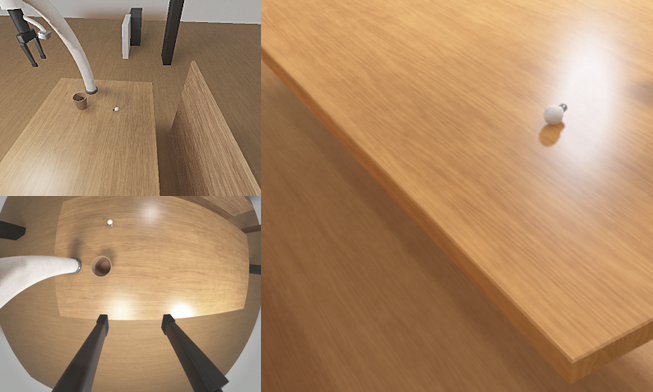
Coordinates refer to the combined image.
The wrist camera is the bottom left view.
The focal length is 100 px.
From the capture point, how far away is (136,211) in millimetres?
409

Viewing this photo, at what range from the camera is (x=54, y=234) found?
0.937 m

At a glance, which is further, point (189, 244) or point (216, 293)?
point (216, 293)

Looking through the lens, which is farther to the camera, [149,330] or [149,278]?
[149,330]

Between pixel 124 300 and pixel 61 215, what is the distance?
0.653m

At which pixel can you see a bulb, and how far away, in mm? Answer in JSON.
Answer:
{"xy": [110, 222], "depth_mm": 402}

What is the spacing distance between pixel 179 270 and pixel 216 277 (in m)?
0.299

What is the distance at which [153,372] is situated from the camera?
148.3 cm

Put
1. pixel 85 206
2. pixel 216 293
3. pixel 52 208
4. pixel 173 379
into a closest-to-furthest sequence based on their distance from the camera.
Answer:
pixel 85 206 < pixel 216 293 < pixel 52 208 < pixel 173 379

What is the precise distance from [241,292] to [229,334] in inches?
70.36

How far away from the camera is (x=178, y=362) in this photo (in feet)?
4.733

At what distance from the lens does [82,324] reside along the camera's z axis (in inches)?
47.92

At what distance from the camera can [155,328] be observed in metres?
1.251

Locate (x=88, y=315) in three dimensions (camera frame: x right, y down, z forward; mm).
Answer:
(-234, 119, 526)

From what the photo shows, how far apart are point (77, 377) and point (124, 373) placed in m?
2.009

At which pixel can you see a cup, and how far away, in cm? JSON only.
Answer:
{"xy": [101, 266], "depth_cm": 46.8}

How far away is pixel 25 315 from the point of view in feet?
3.910

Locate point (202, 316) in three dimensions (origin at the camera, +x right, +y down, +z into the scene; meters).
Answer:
(1.082, 0.332, 1.240)

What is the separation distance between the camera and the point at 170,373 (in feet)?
5.010
